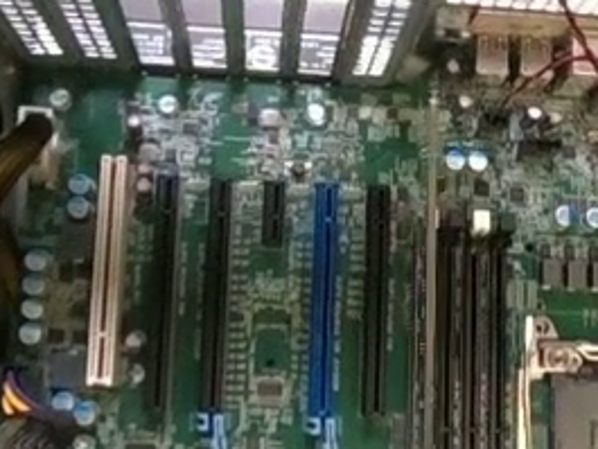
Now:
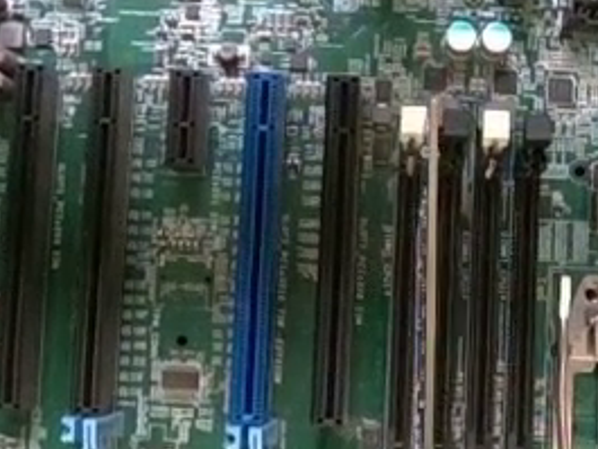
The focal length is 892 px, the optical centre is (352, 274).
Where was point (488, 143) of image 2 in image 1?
[476, 231]
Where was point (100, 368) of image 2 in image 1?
[219, 381]
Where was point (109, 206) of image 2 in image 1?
[223, 271]
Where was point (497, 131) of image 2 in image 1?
[482, 224]
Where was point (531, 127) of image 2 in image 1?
[503, 222]
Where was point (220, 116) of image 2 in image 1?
[293, 210]
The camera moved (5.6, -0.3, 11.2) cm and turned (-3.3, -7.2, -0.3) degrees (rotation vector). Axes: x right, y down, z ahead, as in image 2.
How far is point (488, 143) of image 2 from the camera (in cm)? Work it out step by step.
In image 1: (476, 231)
Lens distortion: small
Without the rotation = (476, 231) rotated by (3.3, 7.2, 0.3) degrees = (594, 178)
Parallax in x = 594 - 488 = 106 px
Pixels from centre = 594 - 352 = 242 px
Depth = (focal length * move right - pixels from centre * move ahead) / parallax = (892 * 5.6 - 242 * 11.2) / 106 = (4995.2 - 2710.4) / 106 = 2284.8 / 106 = 21.6 cm
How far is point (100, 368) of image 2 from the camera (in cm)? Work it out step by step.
In image 1: (219, 381)
Lens distortion: small
Without the rotation = (219, 381) rotated by (3.3, 7.2, 0.3) degrees = (332, 328)
Parallax in x = 332 - 100 = 232 px
Pixels from centre = 332 - 352 = -20 px
Depth = (focal length * move right - pixels from centre * move ahead) / parallax = (892 * 5.6 - (-20) * 11.2) / 232 = (4995.2 - (-224)) / 232 = 5219.2 / 232 = 22.5 cm
